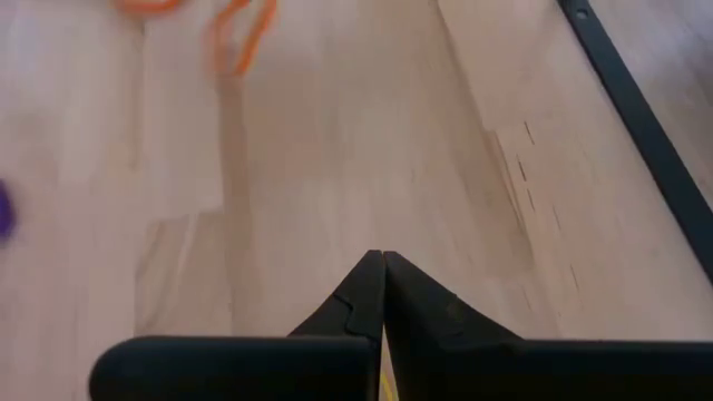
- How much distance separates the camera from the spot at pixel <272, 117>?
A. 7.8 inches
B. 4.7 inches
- A
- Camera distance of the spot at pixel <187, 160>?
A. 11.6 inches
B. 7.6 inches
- B
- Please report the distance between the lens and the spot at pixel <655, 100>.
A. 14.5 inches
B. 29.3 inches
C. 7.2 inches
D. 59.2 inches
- C
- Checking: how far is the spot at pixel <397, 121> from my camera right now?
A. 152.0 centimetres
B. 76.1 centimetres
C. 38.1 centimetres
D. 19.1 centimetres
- D
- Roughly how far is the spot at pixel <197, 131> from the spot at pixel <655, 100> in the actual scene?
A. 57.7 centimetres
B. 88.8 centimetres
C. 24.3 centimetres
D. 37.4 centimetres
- C
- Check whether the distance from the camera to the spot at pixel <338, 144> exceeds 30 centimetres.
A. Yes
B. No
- B
